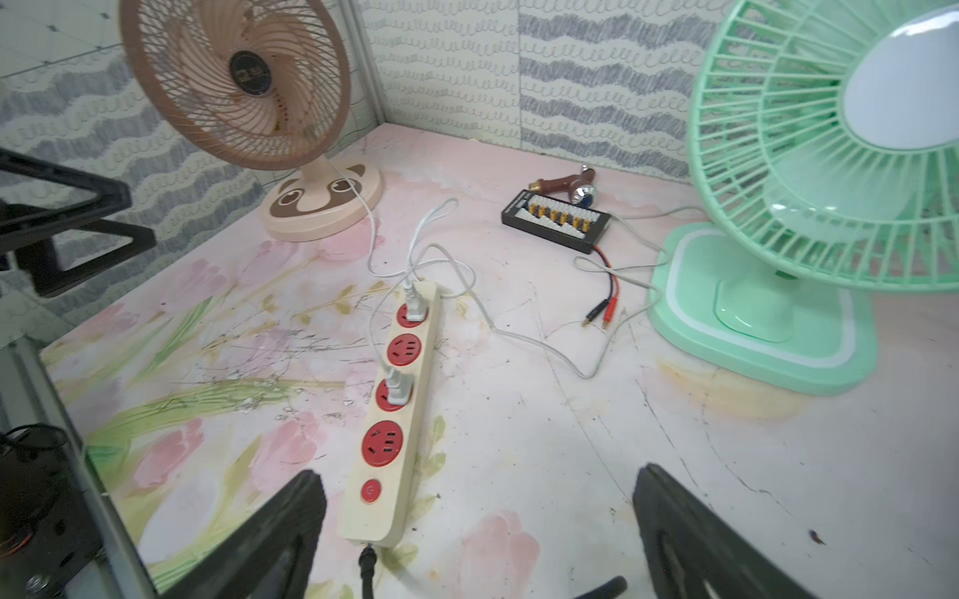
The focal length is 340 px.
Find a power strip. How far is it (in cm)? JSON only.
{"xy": [381, 475], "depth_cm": 27.9}
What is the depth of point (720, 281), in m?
0.371
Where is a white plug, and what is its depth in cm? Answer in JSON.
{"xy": [417, 306], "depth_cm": 36.4}
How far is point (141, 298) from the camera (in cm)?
51.2
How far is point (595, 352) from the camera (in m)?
0.361
